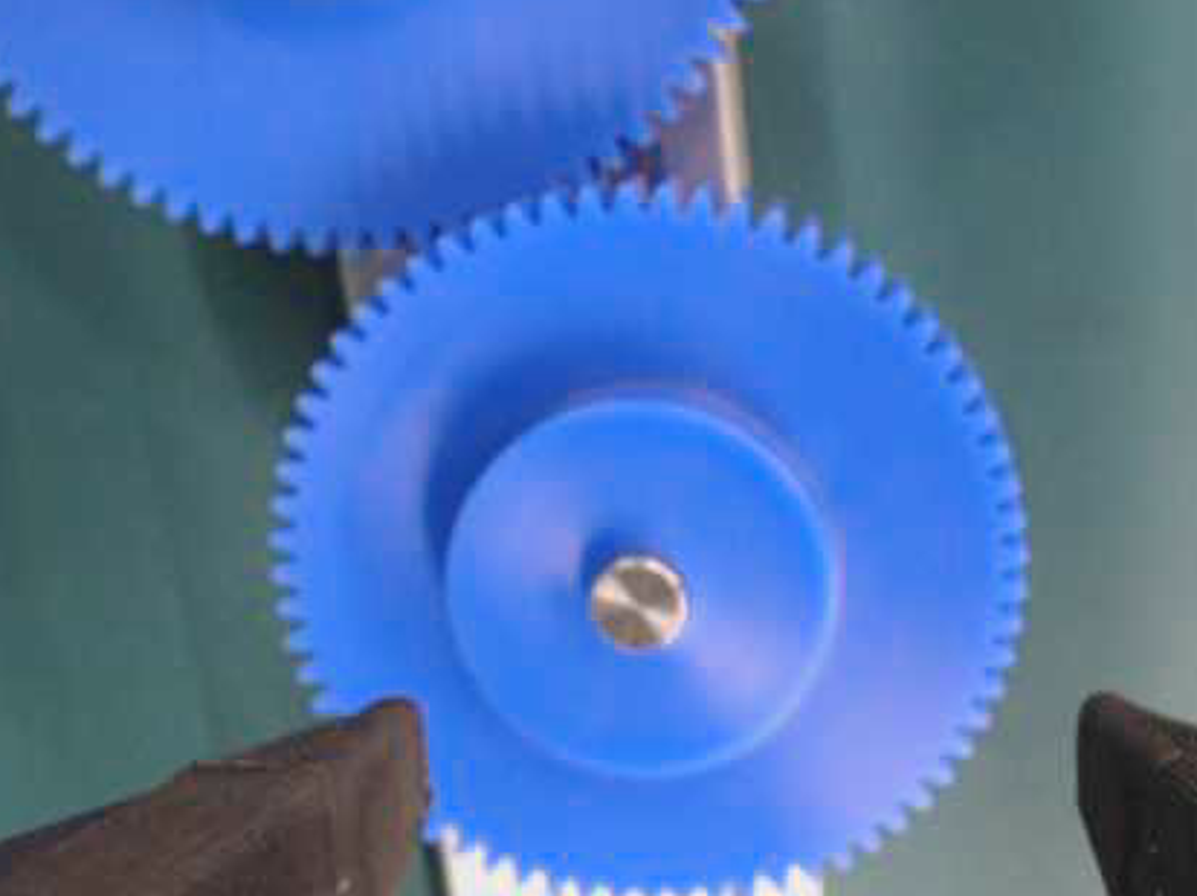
**Question:** Would you mind estimating how wide the small blue plastic toothed gear at pixel x=662, y=390 is? Roughly is fine.
**Answer:** Just about 100 mm.

**Question:** Guess how far the small blue plastic toothed gear at pixel x=662, y=390 is from the lens. Roughly is fine.
**Answer:** That's 233 mm.

